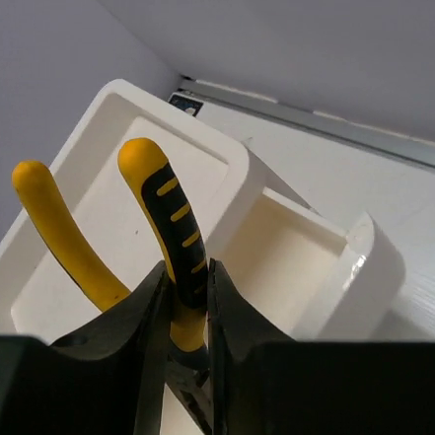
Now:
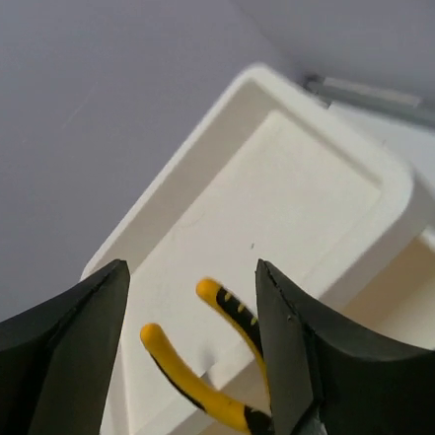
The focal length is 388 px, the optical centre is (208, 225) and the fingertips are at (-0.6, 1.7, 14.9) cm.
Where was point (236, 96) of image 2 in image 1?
[102, 105]
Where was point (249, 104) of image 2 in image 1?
[115, 112]
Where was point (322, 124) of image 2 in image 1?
[178, 125]
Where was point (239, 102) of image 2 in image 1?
[105, 110]
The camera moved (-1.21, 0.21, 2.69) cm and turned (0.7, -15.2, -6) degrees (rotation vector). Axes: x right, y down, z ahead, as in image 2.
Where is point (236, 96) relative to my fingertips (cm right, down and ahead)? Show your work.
Same point in image 1: (102, 105)
Lens distortion: small
Without the rotation = (102, 105) rotated by (-0.7, 15.2, 6) degrees = (220, 109)
Parallax in x = 220 - 236 = -16 px
Pixels from centre = 220 - 208 = 12 px
Depth = (focal length * move right - pixels from centre * move ahead) / parallax = (388 * (-1.21) - 12 * 2.69) / (-16) = (-469.48 - 32.28) / (-16) = -501.76 / (-16) = 31.4 cm
Right of the camera = (x - centre x) * depth / focal length = (236 - 208) * 31.4 / 388 = 2.3 cm
Down from the camera = (y - centre y) * depth / focal length = (96 - 225) * 31.4 / 388 = -10.4 cm
From the fingertips = (right, down, depth) - fingertips = (2.3, -10.4, 31.4) - (-0.6, 1.7, 14.9) = (2.9, -12.1, 16.5) cm
Would closing now pinch that exact spot? no
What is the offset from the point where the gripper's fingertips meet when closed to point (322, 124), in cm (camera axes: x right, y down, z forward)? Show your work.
Same point in image 1: (178, 125)
Lens distortion: small
Without the rotation = (178, 125) rotated by (-0.7, 15.2, 6) degrees = (292, 131)
Parallax in x = 292 - 322 = -30 px
Pixels from centre = 292 - 208 = 84 px
Depth = (focal length * move right - pixels from centre * move ahead) / parallax = (388 * (-1.21) - 84 * 2.69) / (-30) = (-469.48 - 225.96) / (-30) = -695.44 / (-30) = 23.2 cm
Right of the camera = (x - centre x) * depth / focal length = (322 - 208) * 23.2 / 388 = 6.8 cm
Down from the camera = (y - centre y) * depth / focal length = (124 - 225) * 23.2 / 388 = -6.0 cm
From the fingertips = (right, down, depth) - fingertips = (6.8, -6.0, 23.2) - (-0.6, 1.7, 14.9) = (7.4, -7.7, 8.3) cm
Would closing now pinch that exact spot? no
